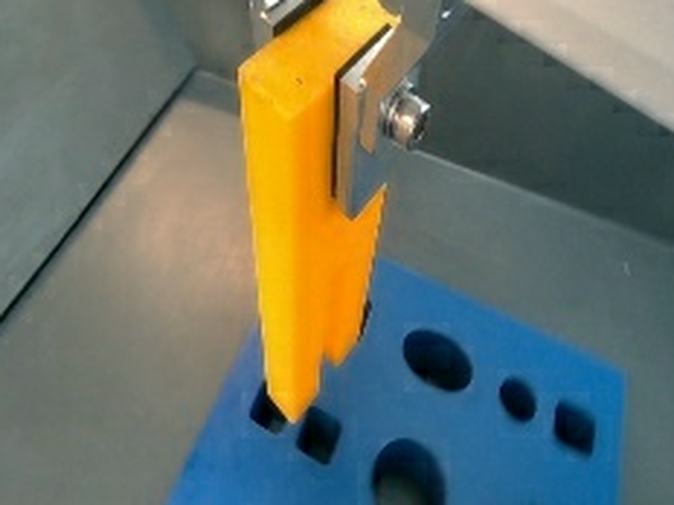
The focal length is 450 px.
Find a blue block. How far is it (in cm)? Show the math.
Position in the image: (454, 428)
Edge pixels: (199, 442), (620, 442)
Span in the image = 620 - 199 = 421 px
Real span ≈ 24.9 cm
Depth = focal length * real span / span in the image = 450 * 24.9 / 421 = 26.6 cm
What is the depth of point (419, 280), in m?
0.32
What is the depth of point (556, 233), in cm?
39.9
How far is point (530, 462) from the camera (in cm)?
26.0
